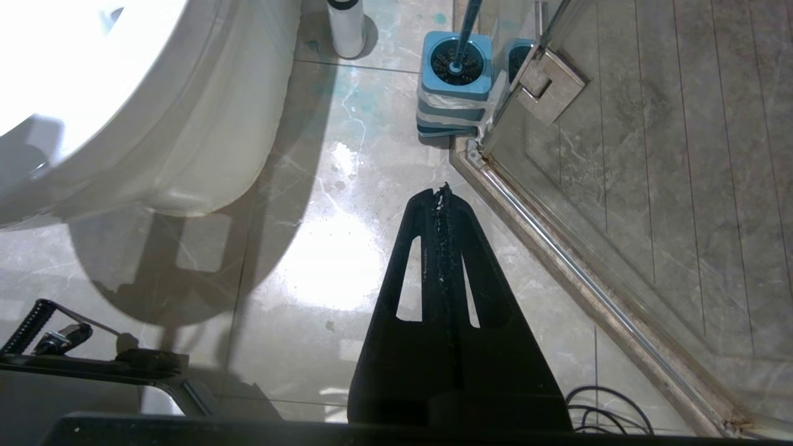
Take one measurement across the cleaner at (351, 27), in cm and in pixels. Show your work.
Physical size ~ 6.0 cm
Edge pixels: (331, 30), (364, 26)
Apparent size = sqrt((364 - 331)**2 + (30 - 26)**2) = 33 px
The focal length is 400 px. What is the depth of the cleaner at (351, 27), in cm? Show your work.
Depth = focal length * physical size / apparent size = 400 * 6.0 / 33 = 72.7 cm
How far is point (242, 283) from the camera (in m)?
0.65
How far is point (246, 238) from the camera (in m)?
0.67
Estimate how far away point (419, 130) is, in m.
0.70
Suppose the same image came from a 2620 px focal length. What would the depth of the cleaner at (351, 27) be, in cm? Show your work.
Depth = focal length * physical size / apparent size = 2620 * 6.0 / 33 = 476.4 cm
